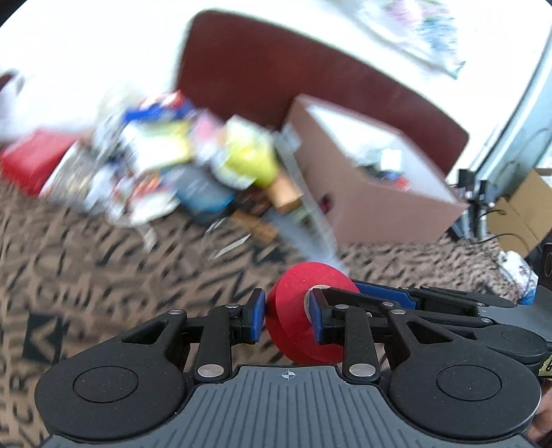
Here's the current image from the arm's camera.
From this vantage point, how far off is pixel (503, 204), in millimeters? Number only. 1107
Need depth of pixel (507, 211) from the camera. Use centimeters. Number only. 107.2
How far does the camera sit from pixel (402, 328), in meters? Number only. 0.080
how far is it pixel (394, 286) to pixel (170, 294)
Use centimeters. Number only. 29.7
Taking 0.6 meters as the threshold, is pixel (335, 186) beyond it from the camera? no
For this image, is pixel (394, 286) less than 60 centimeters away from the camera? yes
